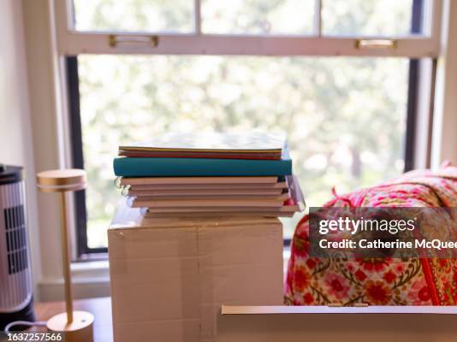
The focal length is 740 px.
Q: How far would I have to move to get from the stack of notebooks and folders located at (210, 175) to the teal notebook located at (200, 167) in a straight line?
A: approximately 20 mm
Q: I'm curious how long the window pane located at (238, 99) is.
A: approximately 790 mm
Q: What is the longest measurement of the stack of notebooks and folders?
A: approximately 283 mm
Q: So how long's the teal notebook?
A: approximately 278 mm
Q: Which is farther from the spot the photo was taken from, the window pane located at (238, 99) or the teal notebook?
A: the window pane
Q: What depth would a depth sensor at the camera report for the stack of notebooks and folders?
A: approximately 1168 mm
